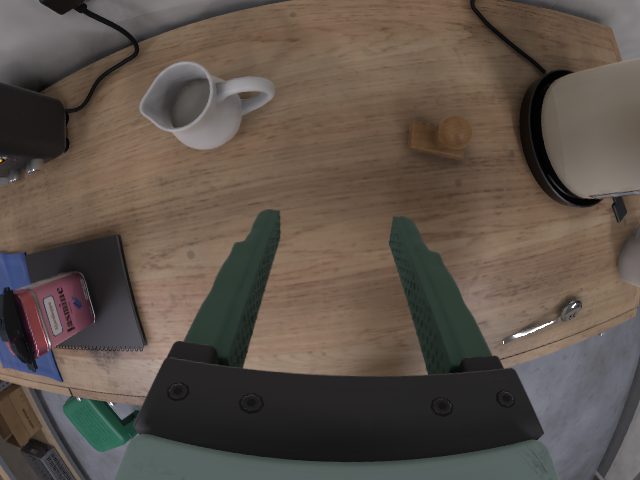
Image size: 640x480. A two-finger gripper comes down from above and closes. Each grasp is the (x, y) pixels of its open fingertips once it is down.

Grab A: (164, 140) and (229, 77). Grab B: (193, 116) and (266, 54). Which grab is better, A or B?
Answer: A

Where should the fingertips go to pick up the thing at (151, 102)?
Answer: [[166, 140], [226, 74]]

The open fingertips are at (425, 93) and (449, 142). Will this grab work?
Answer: No

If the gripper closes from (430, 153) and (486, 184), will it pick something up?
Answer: No

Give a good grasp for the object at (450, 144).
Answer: [[435, 110], [459, 159]]

